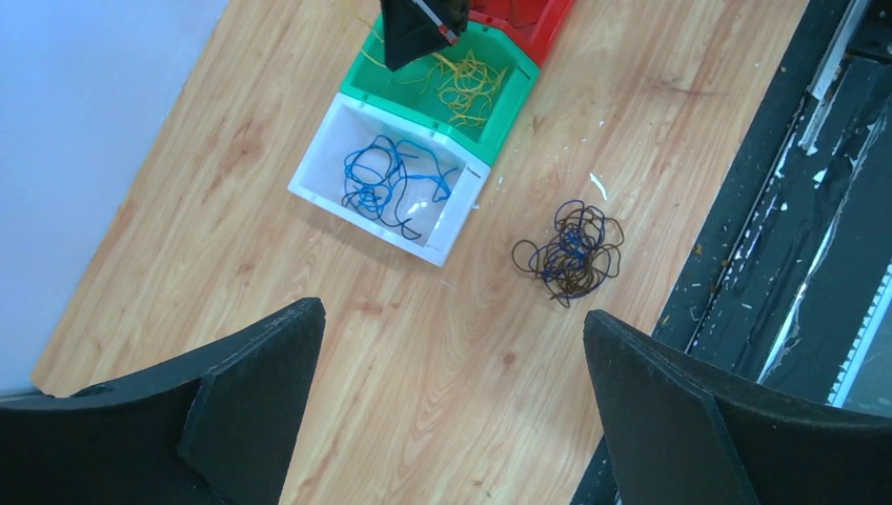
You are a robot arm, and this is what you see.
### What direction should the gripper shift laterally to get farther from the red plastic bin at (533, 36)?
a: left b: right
a

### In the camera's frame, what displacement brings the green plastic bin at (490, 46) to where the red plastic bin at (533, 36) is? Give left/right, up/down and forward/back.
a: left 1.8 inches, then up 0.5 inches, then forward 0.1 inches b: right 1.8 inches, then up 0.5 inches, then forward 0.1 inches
b

